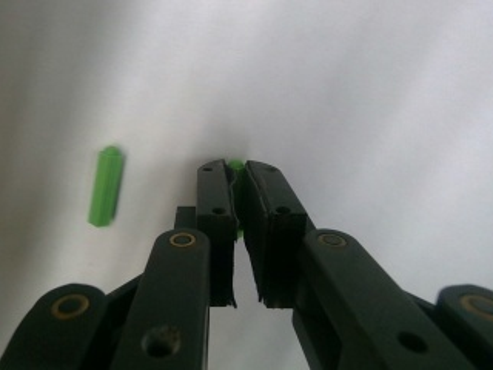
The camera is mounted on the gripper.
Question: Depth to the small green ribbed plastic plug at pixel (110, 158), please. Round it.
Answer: 0.11 m

